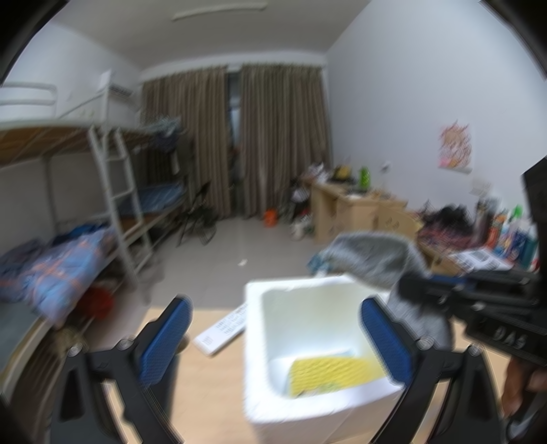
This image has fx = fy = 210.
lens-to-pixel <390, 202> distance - 5ft
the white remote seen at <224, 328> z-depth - 1ft
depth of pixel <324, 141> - 10ft
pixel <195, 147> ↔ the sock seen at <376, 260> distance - 12ft
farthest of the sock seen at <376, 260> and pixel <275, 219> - pixel <275, 219>
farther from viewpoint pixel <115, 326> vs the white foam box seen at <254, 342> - pixel <115, 326>
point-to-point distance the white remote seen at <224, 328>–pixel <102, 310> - 5ft
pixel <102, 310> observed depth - 4ft
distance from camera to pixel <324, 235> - 8ft
